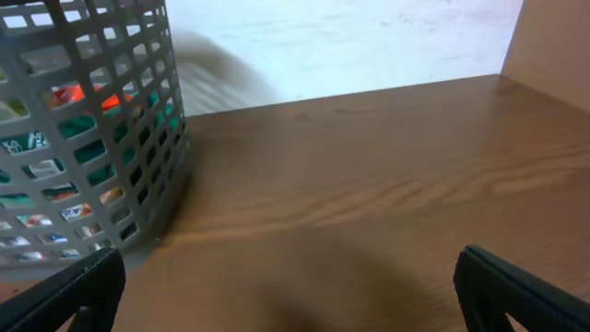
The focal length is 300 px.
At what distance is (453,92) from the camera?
599 mm

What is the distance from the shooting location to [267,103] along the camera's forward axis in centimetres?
63.3

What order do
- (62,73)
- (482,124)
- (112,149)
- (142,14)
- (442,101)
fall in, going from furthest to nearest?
(442,101) → (482,124) → (142,14) → (112,149) → (62,73)

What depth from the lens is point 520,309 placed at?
62mm

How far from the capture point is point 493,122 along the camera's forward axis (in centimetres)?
49.1

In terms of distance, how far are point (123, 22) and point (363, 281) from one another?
1.018ft

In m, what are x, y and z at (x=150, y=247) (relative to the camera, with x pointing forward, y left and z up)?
(0.327, 0.155, -0.091)

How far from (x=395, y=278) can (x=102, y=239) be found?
269 mm

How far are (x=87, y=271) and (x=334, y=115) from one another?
0.52 metres

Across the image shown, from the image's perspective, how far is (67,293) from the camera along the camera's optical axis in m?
0.07

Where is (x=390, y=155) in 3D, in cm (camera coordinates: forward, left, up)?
(44.0, -14.5, 1.4)

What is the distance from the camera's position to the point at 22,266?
0.28 metres

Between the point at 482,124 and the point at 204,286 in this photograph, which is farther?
the point at 482,124

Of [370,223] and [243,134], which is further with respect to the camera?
[243,134]

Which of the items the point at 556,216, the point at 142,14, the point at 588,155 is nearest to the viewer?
the point at 142,14

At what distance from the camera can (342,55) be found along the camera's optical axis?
0.60 m

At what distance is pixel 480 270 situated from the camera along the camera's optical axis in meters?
0.07

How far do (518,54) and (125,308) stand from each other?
2.600 ft

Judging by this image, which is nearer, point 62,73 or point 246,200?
point 62,73

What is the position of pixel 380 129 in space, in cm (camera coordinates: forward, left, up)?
(50.4, -14.8, 5.9)

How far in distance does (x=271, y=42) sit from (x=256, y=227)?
1.230ft

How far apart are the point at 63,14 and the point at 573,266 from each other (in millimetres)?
446

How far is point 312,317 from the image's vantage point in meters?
0.25
